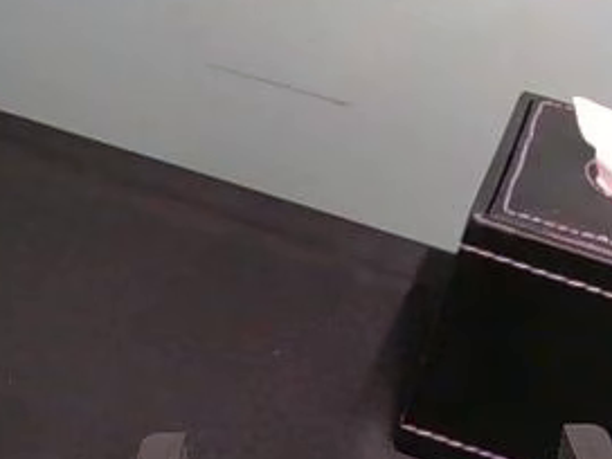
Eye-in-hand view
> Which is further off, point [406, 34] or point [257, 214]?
Point [406, 34].
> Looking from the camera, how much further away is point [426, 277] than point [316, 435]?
10.2 cm.
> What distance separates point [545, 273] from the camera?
25.7 cm.
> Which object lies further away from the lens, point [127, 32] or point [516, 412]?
Point [127, 32].
